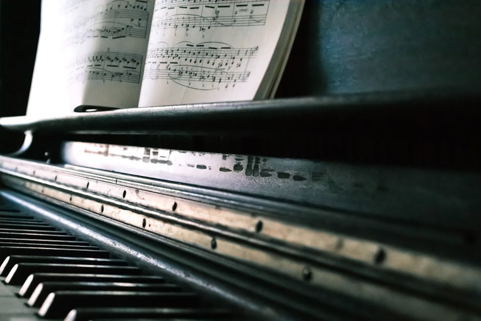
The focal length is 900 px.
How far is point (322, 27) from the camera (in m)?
0.57
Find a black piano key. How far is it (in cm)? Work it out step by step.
Location: (95, 286)
Edges: (31, 295), (178, 286)
Size in pixels = √((178 − 31)² + (295 − 286)²) = 147 px
Real size ≈ 8.0 cm
Depth = focal length × real size ÷ size in pixels = 900 × 8.0 ÷ 147 = 49.0 cm
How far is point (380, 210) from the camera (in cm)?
46.0
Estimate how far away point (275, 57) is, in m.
0.57
